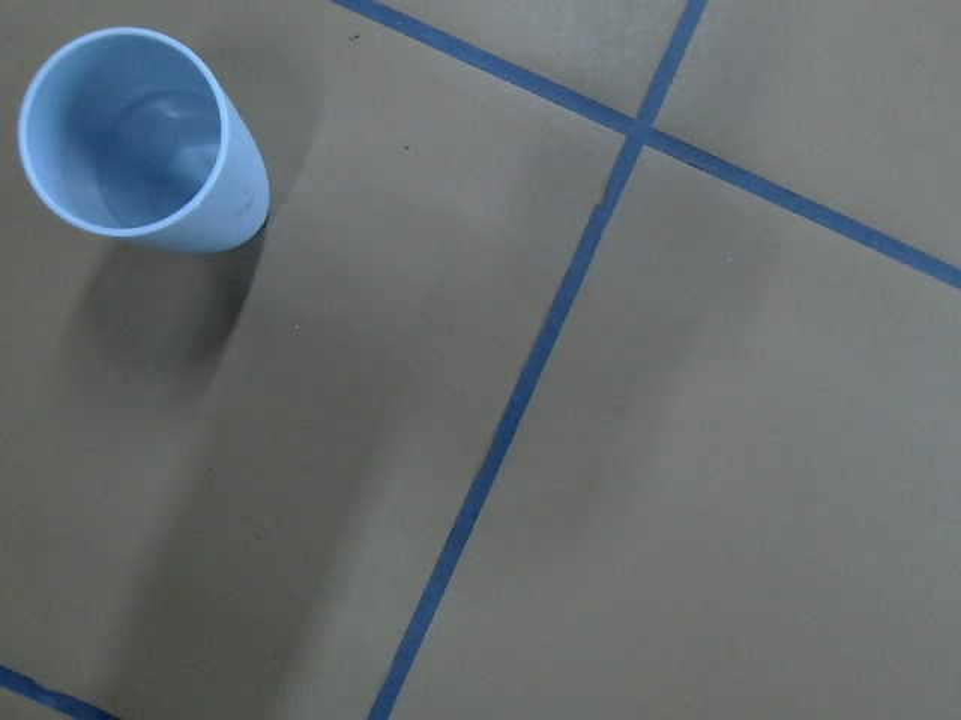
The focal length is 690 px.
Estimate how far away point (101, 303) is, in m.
0.361
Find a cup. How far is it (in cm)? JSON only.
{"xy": [138, 149], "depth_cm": 33.2}
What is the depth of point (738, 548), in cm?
37.1
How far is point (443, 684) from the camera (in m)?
0.364
